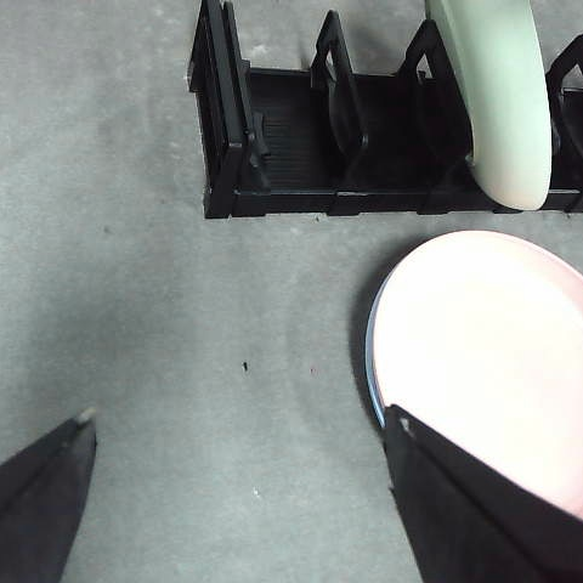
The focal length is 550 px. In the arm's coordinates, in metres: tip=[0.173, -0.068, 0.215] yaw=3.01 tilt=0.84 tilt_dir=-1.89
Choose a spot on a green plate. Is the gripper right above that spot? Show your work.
Green plate: pixel (504, 111)
Spot straight below the gripper: (167, 510)
Gap right in the picture: about 0.148 m
Gap up in the picture: about 0.180 m
Picture right, in the arm's axes = (cos(yaw), sin(yaw)) = (cos(3.01), sin(3.01)) = (-0.991, 0.131)
Picture up, in the arm's axes = (-sin(yaw), cos(yaw)) = (-0.131, -0.991)
Move = gap right * picture right + gap up * picture up = 0.148 * (-0.991, 0.131) + 0.180 * (-0.131, -0.991) = (-0.170, -0.159) m
Target = tip + move = (0.173, -0.068) + (-0.170, -0.159) = (0.003, -0.227) m
Length of the move = sqrt((-0.170)^2 + (-0.159)^2) = 0.233 m
Lined up (within 0.02 m)? 0.233 >= 0.02, so no
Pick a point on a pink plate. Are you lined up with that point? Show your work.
Pink plate: pixel (511, 352)
Spot straight below the gripper: (167, 510)
Gap right in the picture: about 0.225 m
Gap up in the picture: about 0.103 m
Picture right, in the arm's axes = (cos(yaw), sin(yaw)) = (cos(3.01), sin(3.01)) = (-0.991, 0.131)
Picture up, in the arm's axes = (-sin(yaw), cos(yaw)) = (-0.131, -0.991)
Move = gap right * picture right + gap up * picture up = 0.225 * (-0.991, 0.131) + 0.103 * (-0.131, -0.991) = (-0.236, -0.073) m
Target = tip + move = (0.173, -0.068) + (-0.236, -0.073) = (-0.063, -0.141) m
Length of the move = sqrt((-0.236)^2 + (-0.073)^2) = 0.247 m
Lined up (within 0.02 m)? 0.247 >= 0.02, so no
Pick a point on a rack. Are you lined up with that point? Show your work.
Rack: pixel (279, 134)
Spot straight below the gripper: (167, 510)
Gap right in the picture: about 0.065 m
Gap up in the picture: about 0.257 m
Picture right, in the arm's axes = (cos(yaw), sin(yaw)) = (cos(3.01), sin(3.01)) = (-0.991, 0.131)
Picture up, in the arm's axes = (-sin(yaw), cos(yaw)) = (-0.131, -0.991)
Move = gap right * picture right + gap up * picture up = 0.065 * (-0.991, 0.131) + 0.257 * (-0.131, -0.991) = (-0.098, -0.246) m
Target = tip + move = (0.173, -0.068) + (-0.098, -0.246) = (0.075, -0.314) m
Length of the move = sqrt((-0.098)^2 + (-0.246)^2) = 0.265 m
Lined up (within 0.02 m)? 0.265 >= 0.02, so no
